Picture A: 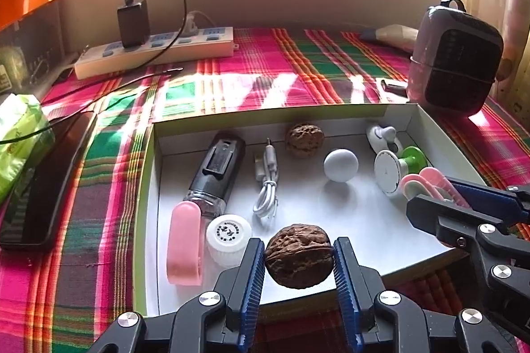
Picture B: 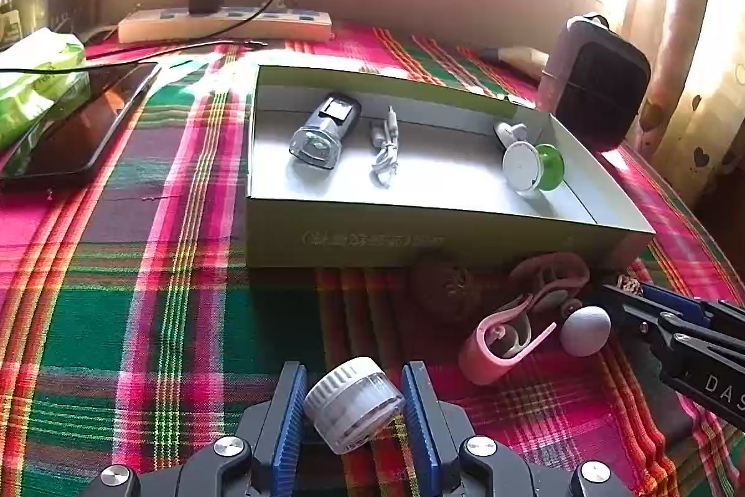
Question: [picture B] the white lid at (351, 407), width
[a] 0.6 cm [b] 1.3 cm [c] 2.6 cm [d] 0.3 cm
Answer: c

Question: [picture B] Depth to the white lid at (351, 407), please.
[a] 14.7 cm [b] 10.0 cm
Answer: b

